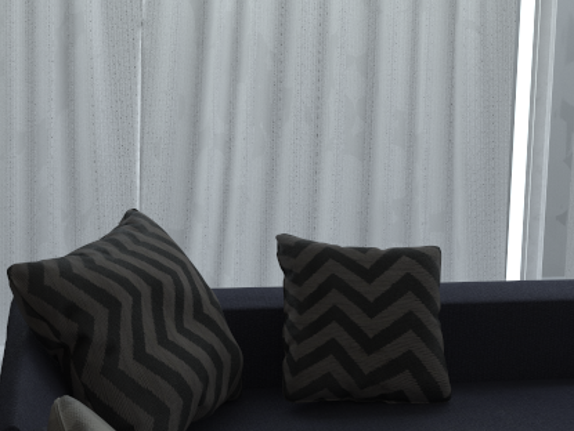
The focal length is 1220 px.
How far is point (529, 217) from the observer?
12.6ft

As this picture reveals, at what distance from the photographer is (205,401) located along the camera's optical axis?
2689mm

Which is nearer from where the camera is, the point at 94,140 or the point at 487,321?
the point at 487,321

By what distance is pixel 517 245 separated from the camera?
3902mm

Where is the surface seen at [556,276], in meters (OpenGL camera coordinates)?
(0.87, -0.20, -4.02)

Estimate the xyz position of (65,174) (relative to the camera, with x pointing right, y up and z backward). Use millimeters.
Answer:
(-627, 117, -3477)

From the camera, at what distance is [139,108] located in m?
3.48

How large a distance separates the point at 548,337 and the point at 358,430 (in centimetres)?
66

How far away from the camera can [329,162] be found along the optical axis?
3.64 m

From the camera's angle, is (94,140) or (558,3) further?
(558,3)

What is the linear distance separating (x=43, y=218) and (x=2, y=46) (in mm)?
509

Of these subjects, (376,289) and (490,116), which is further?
(490,116)

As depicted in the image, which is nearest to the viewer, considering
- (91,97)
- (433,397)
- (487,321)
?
(433,397)

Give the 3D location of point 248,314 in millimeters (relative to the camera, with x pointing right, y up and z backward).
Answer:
(-93, -235, -3001)

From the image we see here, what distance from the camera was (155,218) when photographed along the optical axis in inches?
141

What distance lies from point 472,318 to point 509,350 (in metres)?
0.13

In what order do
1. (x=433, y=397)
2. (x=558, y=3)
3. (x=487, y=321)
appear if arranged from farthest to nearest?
1. (x=558, y=3)
2. (x=487, y=321)
3. (x=433, y=397)

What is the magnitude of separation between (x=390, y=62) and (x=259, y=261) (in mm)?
704

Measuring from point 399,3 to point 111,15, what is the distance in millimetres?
844

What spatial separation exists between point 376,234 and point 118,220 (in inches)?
30.4

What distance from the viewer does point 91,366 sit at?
2474mm

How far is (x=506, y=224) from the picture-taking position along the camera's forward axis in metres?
3.88

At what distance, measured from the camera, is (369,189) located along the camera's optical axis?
3.62m
